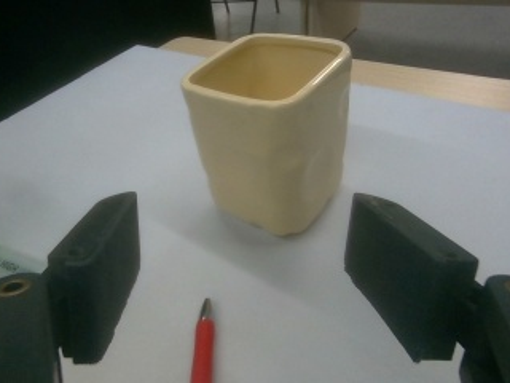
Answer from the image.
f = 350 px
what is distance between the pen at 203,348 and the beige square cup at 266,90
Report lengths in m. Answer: 0.185
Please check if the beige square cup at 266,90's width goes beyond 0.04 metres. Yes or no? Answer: Yes
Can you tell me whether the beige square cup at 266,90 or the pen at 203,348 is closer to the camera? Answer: pen
